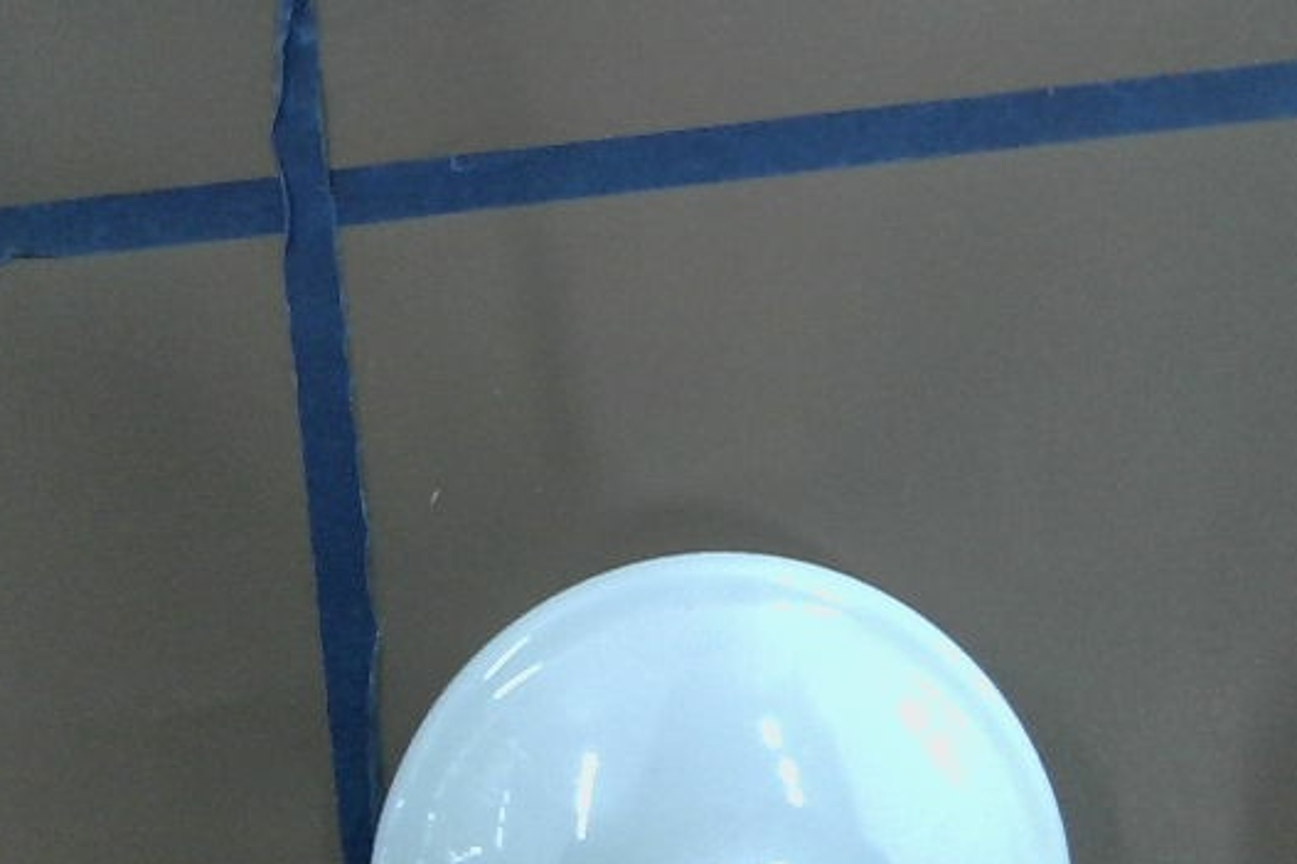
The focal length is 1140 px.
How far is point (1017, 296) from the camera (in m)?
0.194
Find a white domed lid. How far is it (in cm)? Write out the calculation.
Location: (685, 717)
Opposite edges: (417, 739), (1027, 739)
Span in the image = 1027 - 417 = 610 px
Actual span ≈ 9.3 cm
Distance = focal length · actual span / span in the image = 1140 · 9.3 / 610 = 17.4 cm
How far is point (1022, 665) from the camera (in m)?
0.191
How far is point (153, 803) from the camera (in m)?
0.187
